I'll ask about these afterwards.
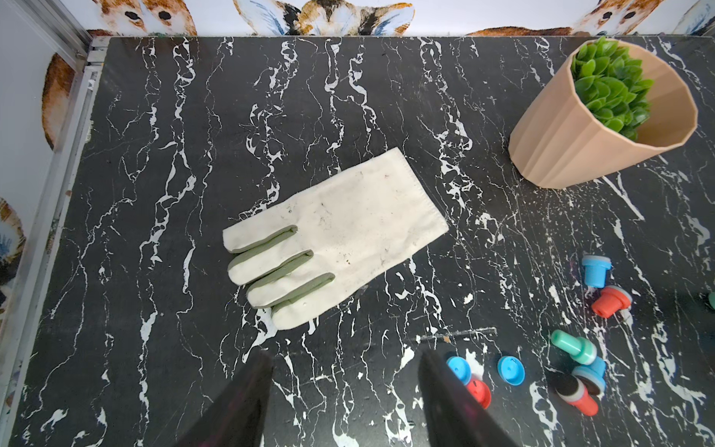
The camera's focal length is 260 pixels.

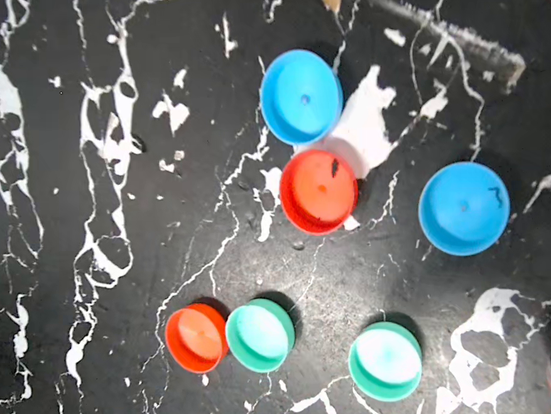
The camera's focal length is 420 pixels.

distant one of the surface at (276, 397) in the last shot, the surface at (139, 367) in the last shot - the surface at (139, 367) in the last shot
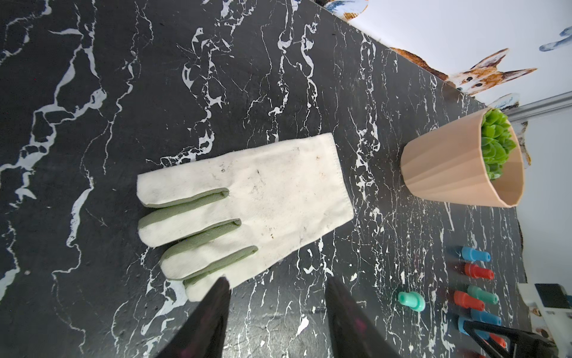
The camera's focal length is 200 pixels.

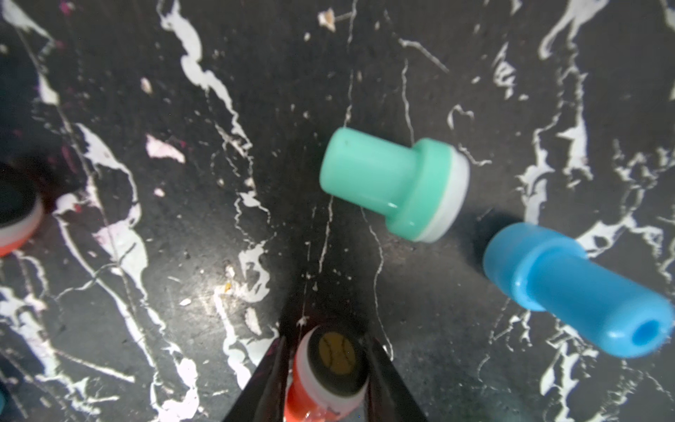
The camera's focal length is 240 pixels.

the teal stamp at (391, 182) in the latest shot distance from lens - 2.3 inches
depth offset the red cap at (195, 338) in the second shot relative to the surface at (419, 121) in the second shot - 1.9 inches
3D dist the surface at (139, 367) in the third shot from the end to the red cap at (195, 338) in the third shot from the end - 1.5 inches
